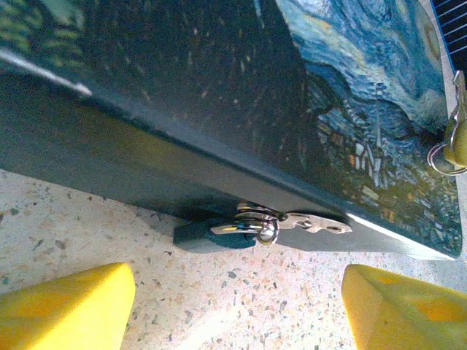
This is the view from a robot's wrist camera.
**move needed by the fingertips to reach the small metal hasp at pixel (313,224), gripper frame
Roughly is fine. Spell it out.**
Two centimetres right, two centimetres up, zero centimetres back.

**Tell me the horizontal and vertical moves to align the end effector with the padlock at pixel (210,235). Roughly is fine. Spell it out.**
One centimetre left, one centimetre up.

